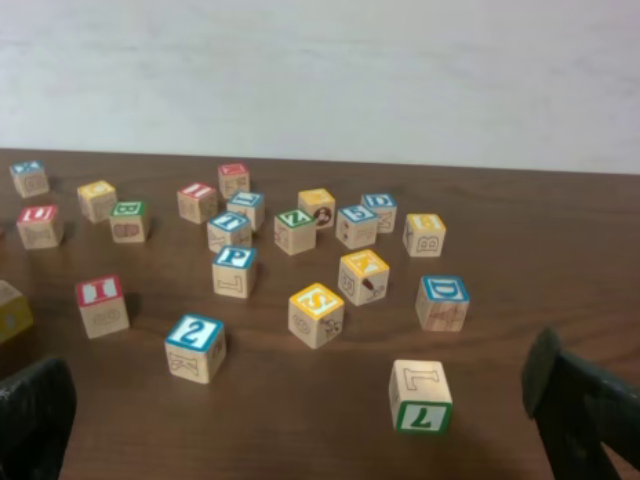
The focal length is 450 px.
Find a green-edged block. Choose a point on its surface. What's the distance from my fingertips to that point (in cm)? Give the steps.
Where the fingertips would meet: at (292, 394), depth: about 9.5 cm
Green-edged block: at (421, 396), depth: about 25.0 cm
Forward = object depth - fingertip depth = 25.0 - 9.5 = 15.5 cm
Right of the fingertips: about 7.2 cm
Down from the fingertips: about 5.9 cm
Straight-line distance = sqrt(forward^2 + right^2 + down^2) = sqrt(15.5^2 + 7.2^2 + 5.9^2) = 18.1 cm
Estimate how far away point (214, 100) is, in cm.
57.2
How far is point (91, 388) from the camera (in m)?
0.290
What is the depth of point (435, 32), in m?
0.514
